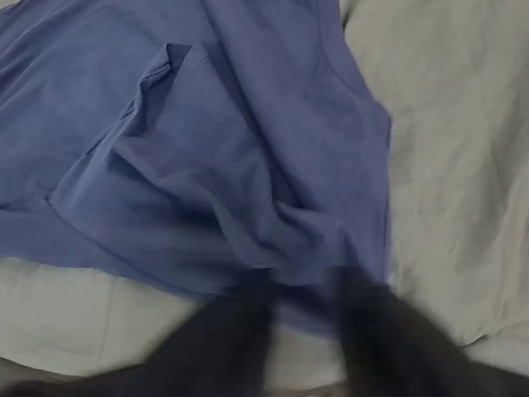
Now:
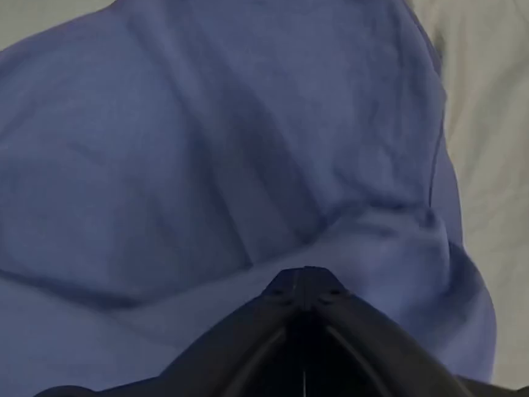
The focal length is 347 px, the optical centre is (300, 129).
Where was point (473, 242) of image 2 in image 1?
[387, 106]
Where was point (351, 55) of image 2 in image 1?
out of view
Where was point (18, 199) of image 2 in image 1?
[33, 122]
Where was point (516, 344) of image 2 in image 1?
[431, 183]
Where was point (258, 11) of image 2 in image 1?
out of view
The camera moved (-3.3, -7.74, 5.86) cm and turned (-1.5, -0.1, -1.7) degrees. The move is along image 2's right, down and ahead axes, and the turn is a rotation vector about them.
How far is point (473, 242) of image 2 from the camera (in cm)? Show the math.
In image 1: (387, 106)
Lens distortion: too large to triangulate
Depth: about 15.9 cm
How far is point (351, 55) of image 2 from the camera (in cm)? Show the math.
In image 1: out of view, so can't triangulate
Depth: about 22.5 cm
